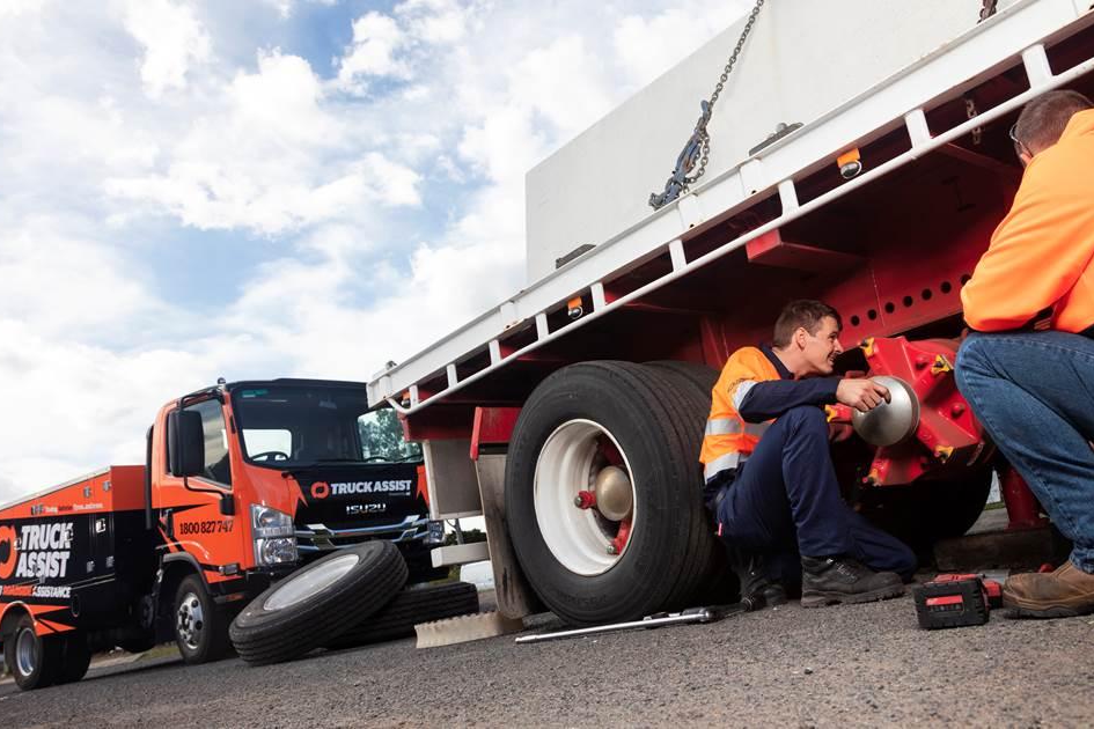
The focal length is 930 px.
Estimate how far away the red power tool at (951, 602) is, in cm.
221.3
